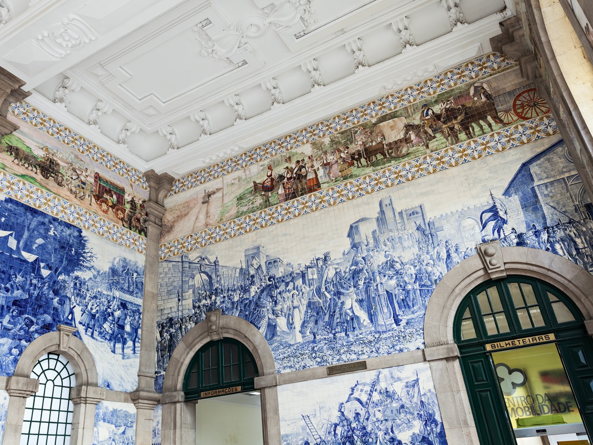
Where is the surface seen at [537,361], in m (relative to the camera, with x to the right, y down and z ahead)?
(4.91, 2.83, 9.75)

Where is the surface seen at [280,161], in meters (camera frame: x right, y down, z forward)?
(-0.32, -1.22, 9.64)

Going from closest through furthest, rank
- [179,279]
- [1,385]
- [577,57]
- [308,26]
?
[577,57] < [1,385] < [308,26] < [179,279]

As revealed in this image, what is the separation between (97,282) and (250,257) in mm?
2795

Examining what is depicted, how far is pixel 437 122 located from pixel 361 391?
4606 millimetres

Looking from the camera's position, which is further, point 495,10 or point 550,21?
point 495,10

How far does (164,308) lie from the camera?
31.9 ft

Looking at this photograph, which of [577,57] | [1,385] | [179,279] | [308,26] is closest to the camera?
[577,57]

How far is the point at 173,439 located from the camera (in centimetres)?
852

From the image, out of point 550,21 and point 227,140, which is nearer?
point 550,21

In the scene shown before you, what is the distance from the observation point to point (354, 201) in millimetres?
8449

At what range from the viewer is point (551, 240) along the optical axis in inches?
265

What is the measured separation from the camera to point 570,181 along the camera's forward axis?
270 inches

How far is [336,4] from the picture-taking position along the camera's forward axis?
25.9 feet

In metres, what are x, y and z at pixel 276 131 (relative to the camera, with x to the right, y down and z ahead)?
(-0.39, -1.82, 9.71)

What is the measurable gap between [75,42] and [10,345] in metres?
4.65

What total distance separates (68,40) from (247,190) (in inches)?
158

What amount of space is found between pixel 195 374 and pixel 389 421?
12.6 feet

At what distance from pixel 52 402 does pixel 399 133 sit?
720 cm

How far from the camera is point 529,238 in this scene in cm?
687

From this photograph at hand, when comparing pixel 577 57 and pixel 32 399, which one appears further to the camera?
pixel 32 399

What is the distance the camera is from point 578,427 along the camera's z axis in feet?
29.2

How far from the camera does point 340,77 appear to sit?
9.07 m
